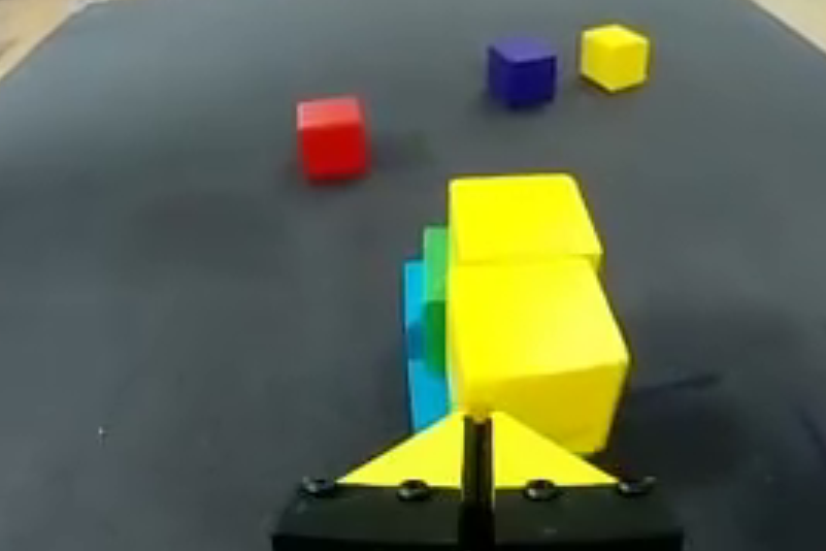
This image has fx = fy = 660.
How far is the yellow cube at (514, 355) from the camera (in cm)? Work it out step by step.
True size ≈ 3.1 cm
Edge pixels: (450, 355), (626, 355)
Size in the image = 626 − 450 = 176 px
Distance = focal length × true size ÷ size in the image = 660 × 3.1 ÷ 176 = 11.6 cm
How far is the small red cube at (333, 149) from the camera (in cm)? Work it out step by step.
True size ≈ 3.8 cm
Edge pixels: (327, 101), (338, 178)
Size in the image = √((338 − 327)² + (178 − 101)²) = 78 px
Distance = focal length × true size ÷ size in the image = 660 × 3.8 ÷ 78 = 32.2 cm
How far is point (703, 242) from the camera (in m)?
0.279
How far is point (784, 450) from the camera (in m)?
0.188
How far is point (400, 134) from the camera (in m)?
0.351
